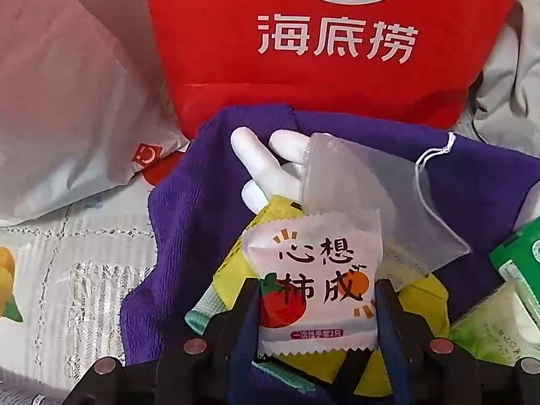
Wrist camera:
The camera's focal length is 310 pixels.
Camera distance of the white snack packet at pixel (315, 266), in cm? about 12 centimeters
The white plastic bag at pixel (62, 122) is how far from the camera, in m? about 0.13 meters
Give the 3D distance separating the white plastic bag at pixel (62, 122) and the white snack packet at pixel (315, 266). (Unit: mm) about 162 millimeters
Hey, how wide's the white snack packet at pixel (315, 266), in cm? about 4 centimeters
